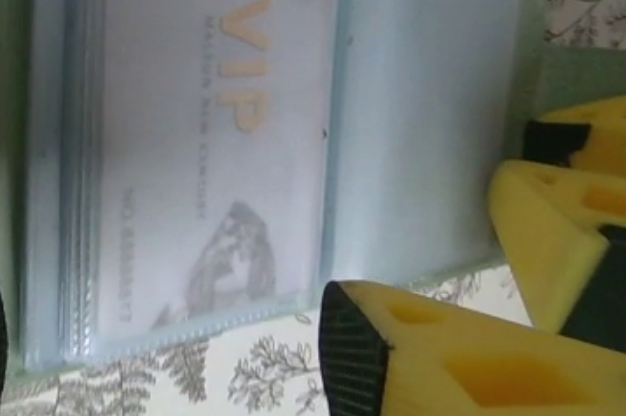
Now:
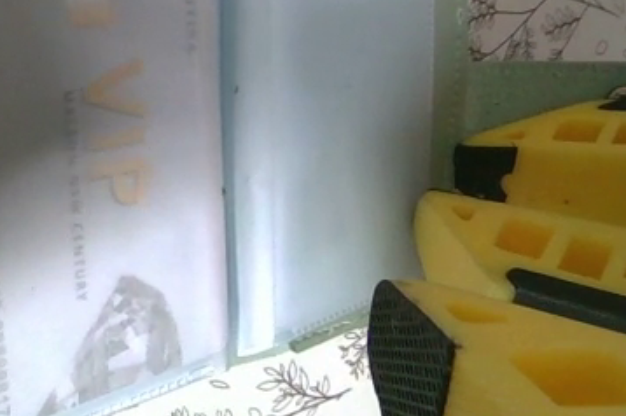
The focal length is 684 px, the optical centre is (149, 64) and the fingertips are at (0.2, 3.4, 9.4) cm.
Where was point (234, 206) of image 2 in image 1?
[338, 151]
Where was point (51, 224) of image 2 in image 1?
[183, 141]
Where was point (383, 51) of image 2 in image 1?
[475, 18]
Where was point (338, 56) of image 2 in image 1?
[437, 20]
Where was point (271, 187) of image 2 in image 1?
[371, 139]
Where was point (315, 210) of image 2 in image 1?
[405, 167]
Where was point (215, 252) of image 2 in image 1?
[314, 191]
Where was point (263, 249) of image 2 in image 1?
[358, 196]
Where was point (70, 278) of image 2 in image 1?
[193, 196]
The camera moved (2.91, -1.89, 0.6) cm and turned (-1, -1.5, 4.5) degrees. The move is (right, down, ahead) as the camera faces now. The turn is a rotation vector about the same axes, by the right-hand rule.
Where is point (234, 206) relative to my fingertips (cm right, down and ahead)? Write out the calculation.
In image 1: (338, 151)
Lens distortion: small
Corrected for the turn = (338, 151) rotated by (1, 1.5, -4.5) degrees = (363, 124)
Shift in x = 363 − 234 = 129 px
Pixels from centre = 363 − 149 = 214 px
Depth = (focal length × move right − pixels from centre × move ahead) ÷ shift = (684 × 2.91 − 214 × 0.6) ÷ 129 = (1990.44 − 128.4) ÷ 129 = 1862.04 ÷ 129 = 14.4 cm
Right of the camera = (x − centre x) × depth ÷ focal length = (234 − 149) × 14.4 ÷ 684 = 1.8 cm
Down from the camera = (y − centre y) × depth ÷ focal length = (206 − 64) × 14.4 ÷ 684 = 3.0 cm
From the fingertips = (right, down, depth) − fingertips = (1.8, 3.0, 14.4) − (0.2, 3.4, 9.4) = (1.6, -0.4, 5.0) cm
Between the fingers? no
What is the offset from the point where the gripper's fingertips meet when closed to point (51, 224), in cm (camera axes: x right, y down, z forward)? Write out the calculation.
In image 1: (183, 141)
Lens distortion: small
Corrected for the turn = (183, 141) rotated by (1, 1.5, -4.5) degrees = (206, 125)
Shift in x = 206 − 51 = 155 px
Pixels from centre = 206 − 149 = 57 px
Depth = (focal length × move right − pixels from centre × move ahead) ÷ shift = (684 × 2.91 − 57 × 0.6) ÷ 155 = (1990.44 − 34.2) ÷ 155 = 1956.24 ÷ 155 = 12.6 cm
Right of the camera = (x − centre x) × depth ÷ focal length = (51 − 149) × 12.6 ÷ 684 = -1.8 cm
Down from the camera = (y − centre y) × depth ÷ focal length = (224 − 64) × 12.6 ÷ 684 = 2.9 cm
From the fingertips = (right, down, depth) − fingertips = (-1.8, 2.9, 12.6) − (0.2, 3.4, 9.4) = (-2.0, -0.5, 3.2) cm
Between the fingers? no
